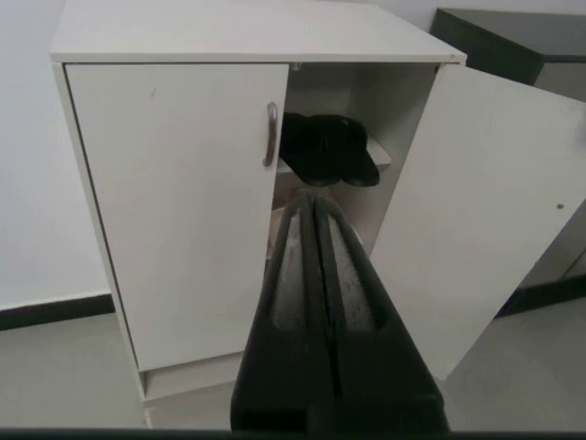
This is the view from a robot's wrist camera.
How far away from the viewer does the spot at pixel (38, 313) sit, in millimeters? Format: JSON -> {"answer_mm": 990}
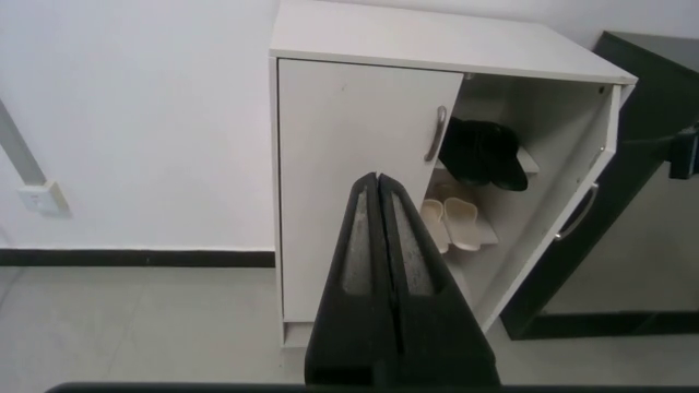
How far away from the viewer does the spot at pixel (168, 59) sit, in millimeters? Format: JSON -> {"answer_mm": 721}
